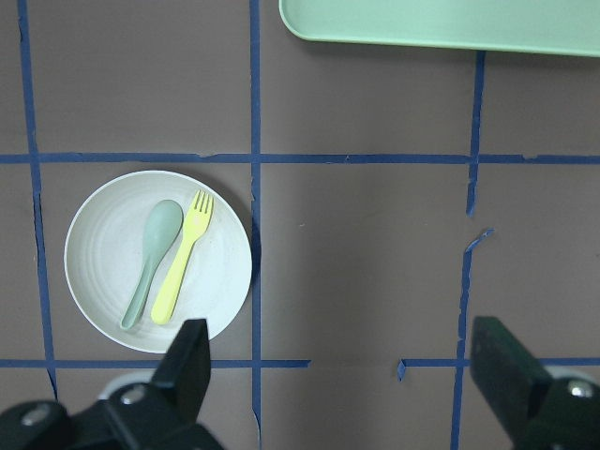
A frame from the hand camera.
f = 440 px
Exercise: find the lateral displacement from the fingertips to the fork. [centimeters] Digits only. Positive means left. +15.6
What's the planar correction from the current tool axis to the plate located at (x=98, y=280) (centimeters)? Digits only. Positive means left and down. +25.2, +9.3
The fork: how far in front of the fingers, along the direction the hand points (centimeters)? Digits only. 30.9
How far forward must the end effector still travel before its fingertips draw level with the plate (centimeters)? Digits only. 31.3
